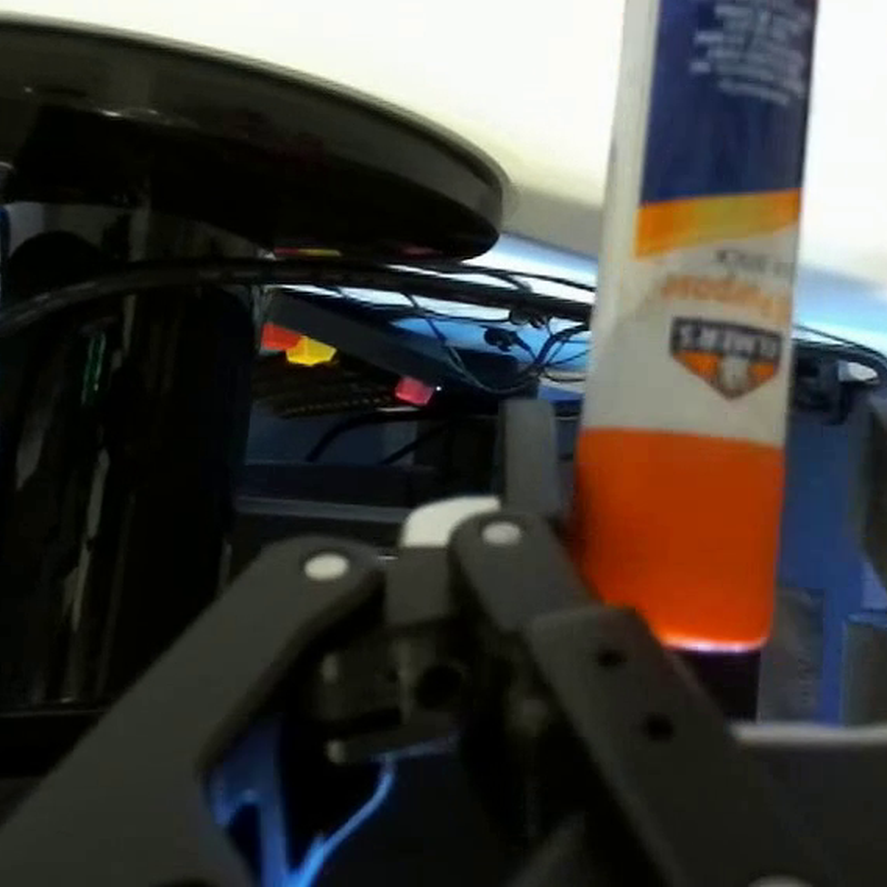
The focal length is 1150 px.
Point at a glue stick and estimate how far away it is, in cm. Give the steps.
Pixel: (703, 205)
Opposite edges: (605, 234), (795, 248)
Span in the image = √((795 − 605)² + (248 − 234)²) = 191 px
Actual span ≈ 2.5 cm
Distance from the camera = focal length × actual span / span in the image = 1150 × 2.5 / 191 = 15.1 cm
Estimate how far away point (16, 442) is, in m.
0.32
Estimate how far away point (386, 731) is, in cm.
11.9
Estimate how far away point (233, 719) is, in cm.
9.2
